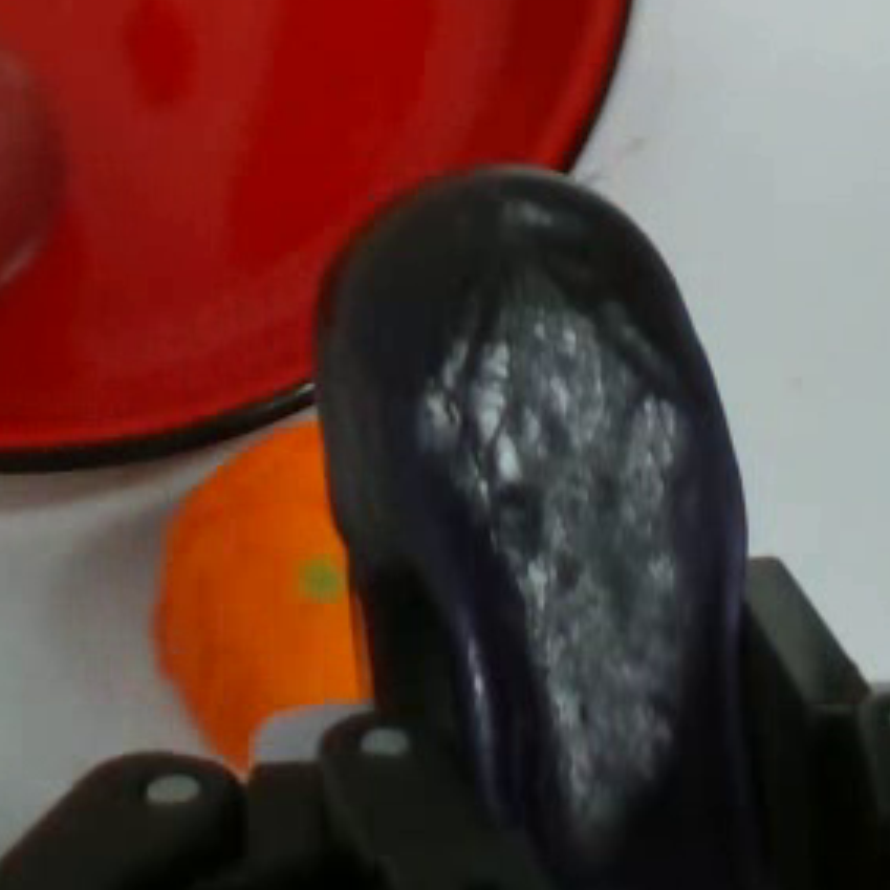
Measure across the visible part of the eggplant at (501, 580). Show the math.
Physical span ~ 3.7 cm
Edge pixels: (358, 599), (748, 550)
Apparent span = sqrt((748 - 358)**2 + (599 - 550)**2) = 393 px
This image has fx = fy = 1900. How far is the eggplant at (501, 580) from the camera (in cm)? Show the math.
Depth = focal length * physical span / apparent span = 1900 * 3.7 / 393 = 17.9 cm
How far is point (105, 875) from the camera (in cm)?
13.1
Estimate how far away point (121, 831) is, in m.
0.138
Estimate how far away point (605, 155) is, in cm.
39.7
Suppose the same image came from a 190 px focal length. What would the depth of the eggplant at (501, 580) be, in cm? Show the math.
Depth = focal length * physical span / apparent span = 190 * 3.7 / 393 = 1.8 cm
